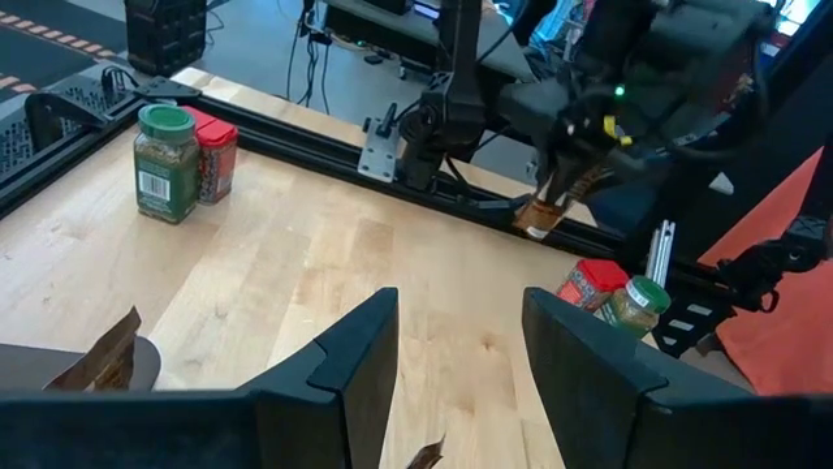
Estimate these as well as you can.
Work out the camera-relative left/right, up/down and forward/back move that takes the green-lidded jar near (165, 147) to the spot where the red container near (215, 130) is.
[a] 18 mm right, 28 mm up, 53 mm forward [b] 18 mm right, 28 mm down, 53 mm forward
=> [a]
Which sideways move, left or right, lines the gripper up with the round green lid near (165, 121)?
[a] right [b] left
=> [b]
The gripper should steer clear of the round green lid. Does that mean moving down or up in the image?
[a] up [b] down
=> [b]
Is 520 mm forward too far, in the sense that the gripper's fingertips would go past the round green lid?
[a] No [b] Yes
=> [b]
